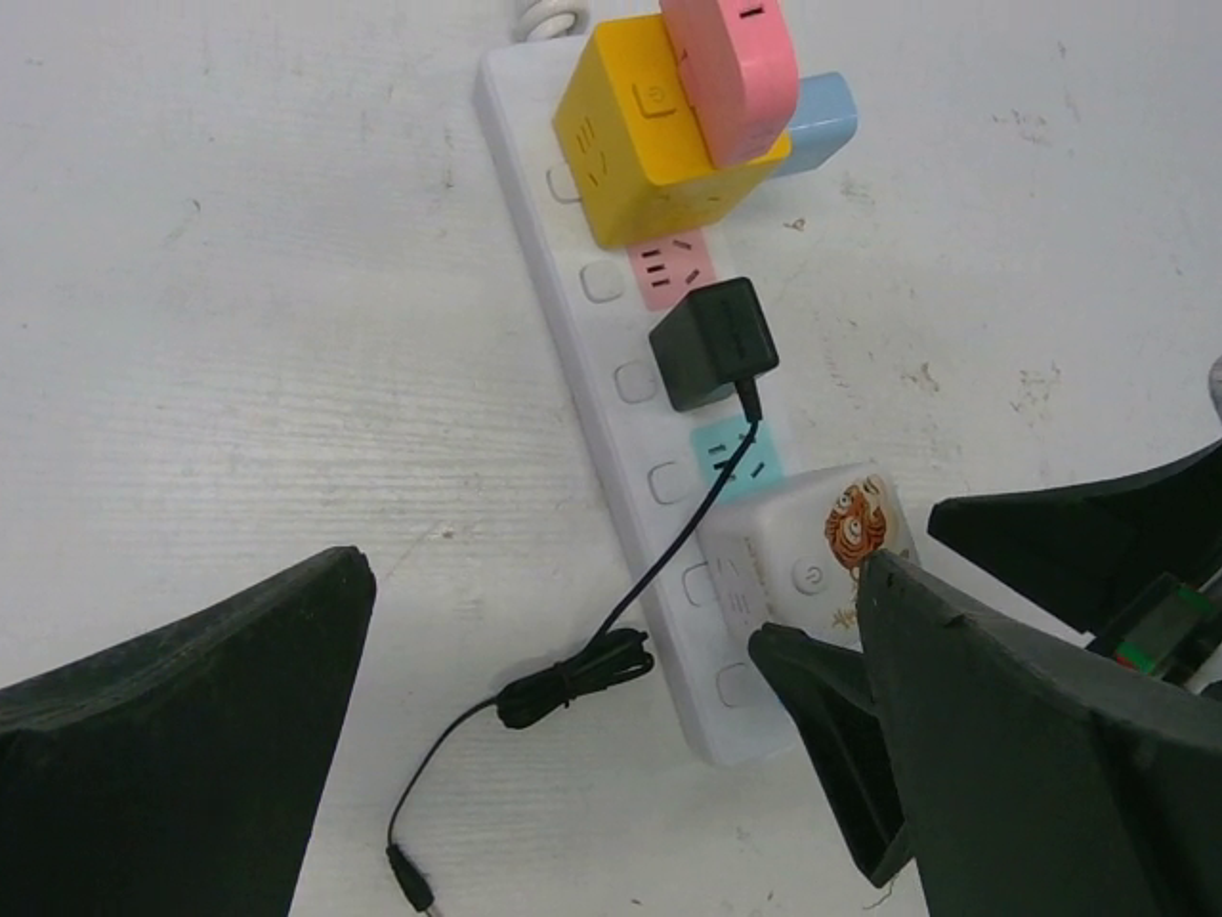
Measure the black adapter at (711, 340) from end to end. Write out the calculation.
Actual size ≈ 3.8 cm
Opposite edges: (694, 290), (729, 393)
Size in pixels = √((729 − 694)² + (393 − 290)²) = 109 px
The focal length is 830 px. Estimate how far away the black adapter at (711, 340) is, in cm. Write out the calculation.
Distance from the camera = focal length × actual size / size in pixels = 830 × 3.8 / 109 = 28.9 cm
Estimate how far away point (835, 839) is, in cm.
36.3
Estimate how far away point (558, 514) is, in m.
0.344
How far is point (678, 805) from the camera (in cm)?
34.4
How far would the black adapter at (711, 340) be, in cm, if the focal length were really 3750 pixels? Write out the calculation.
Distance from the camera = focal length × actual size / size in pixels = 3750 × 3.8 / 109 = 130.7 cm
